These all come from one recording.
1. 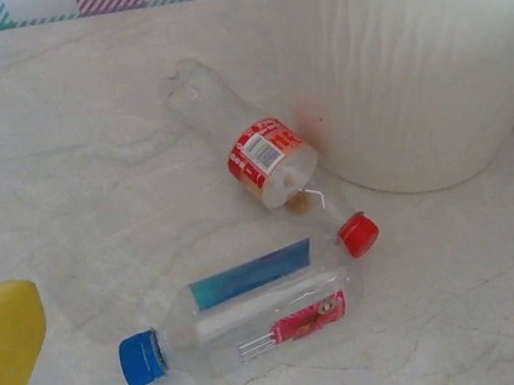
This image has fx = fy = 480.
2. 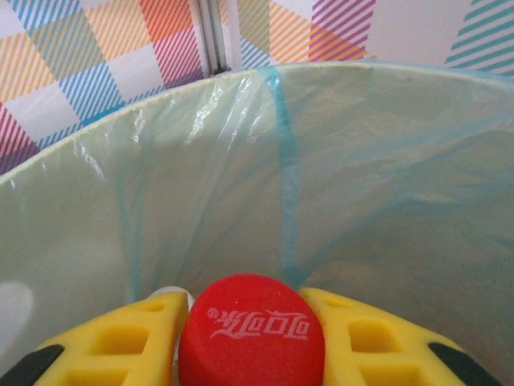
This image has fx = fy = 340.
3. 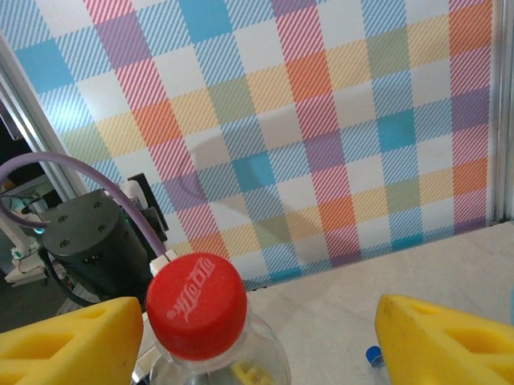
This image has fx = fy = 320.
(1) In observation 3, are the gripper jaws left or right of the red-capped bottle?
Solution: Right.
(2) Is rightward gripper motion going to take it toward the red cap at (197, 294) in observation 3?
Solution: No.
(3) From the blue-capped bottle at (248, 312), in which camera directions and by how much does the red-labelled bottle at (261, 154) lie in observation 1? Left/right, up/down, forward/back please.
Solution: Right 0.2 inches; up 3.9 inches; forward 2.5 inches.
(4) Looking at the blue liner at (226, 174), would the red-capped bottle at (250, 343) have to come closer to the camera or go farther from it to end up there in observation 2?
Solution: Farther.
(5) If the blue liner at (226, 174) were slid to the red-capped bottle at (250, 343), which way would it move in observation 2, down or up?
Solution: Down.
